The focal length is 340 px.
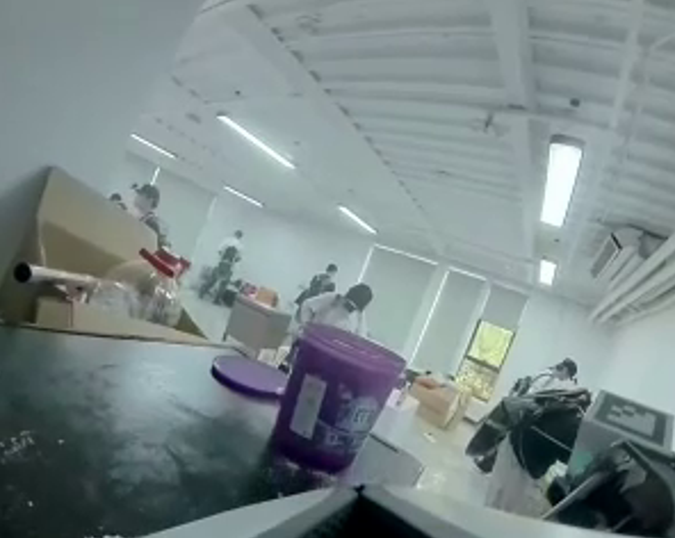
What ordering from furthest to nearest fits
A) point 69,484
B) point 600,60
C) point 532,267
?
point 532,267
point 600,60
point 69,484

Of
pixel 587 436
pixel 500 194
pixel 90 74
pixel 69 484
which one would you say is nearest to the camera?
pixel 587 436

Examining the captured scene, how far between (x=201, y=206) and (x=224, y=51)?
2.266 meters

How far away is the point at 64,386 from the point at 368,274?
4.183 metres

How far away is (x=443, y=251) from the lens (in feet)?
14.003

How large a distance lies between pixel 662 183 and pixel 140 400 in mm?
2949

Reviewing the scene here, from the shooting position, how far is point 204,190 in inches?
179.27

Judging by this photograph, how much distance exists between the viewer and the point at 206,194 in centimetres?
454.7

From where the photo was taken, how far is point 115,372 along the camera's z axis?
17.06 inches

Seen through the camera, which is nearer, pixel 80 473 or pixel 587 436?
pixel 587 436

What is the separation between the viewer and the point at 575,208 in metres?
2.611

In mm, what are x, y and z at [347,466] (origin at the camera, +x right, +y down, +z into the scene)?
(12, 272, 428)

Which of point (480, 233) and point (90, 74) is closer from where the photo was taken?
point (90, 74)

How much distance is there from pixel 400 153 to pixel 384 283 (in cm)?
165.9

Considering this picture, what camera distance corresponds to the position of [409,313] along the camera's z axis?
4.253 m

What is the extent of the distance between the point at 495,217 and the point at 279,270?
276.9 cm

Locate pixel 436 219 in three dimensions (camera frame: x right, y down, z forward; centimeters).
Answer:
(127.8, -65.5, 439.7)

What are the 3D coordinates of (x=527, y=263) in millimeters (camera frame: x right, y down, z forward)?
(2360, -119, 3964)

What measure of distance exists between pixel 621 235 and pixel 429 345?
97.33 inches

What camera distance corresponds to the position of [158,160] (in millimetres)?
4605

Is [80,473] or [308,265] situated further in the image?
[308,265]

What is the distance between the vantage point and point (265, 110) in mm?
3559

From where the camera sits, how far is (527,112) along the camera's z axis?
69.49 inches
